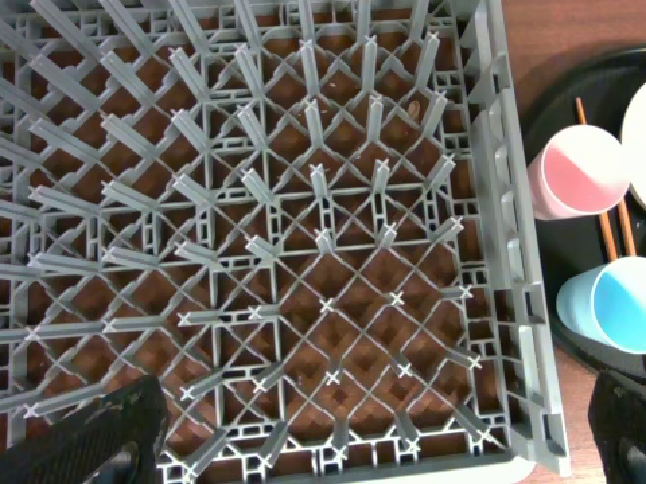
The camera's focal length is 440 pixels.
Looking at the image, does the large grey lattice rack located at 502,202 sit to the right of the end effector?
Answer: Yep
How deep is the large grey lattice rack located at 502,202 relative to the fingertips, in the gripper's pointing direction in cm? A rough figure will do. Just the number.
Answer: 28
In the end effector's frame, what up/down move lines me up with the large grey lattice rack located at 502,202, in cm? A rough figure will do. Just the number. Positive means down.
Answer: 6
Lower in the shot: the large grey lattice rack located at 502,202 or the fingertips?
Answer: The fingertips
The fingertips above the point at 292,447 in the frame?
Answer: Yep
